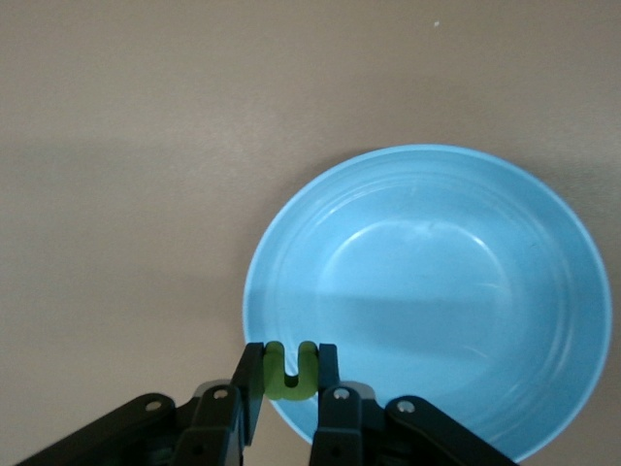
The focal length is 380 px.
the blue plate at (428, 234) depth from viewpoint: 21.9 cm
the spot at (93, 187) distance from lens: 24.3 cm
closest between the green letter at (307, 375) and the spot at (204, 16): the green letter at (307, 375)
the spot at (322, 129) to the green letter at (307, 375) straight line: 13.9 cm
measured depth of the spot at (409, 99): 21.2 cm
the spot at (102, 298) z-depth: 25.5 cm
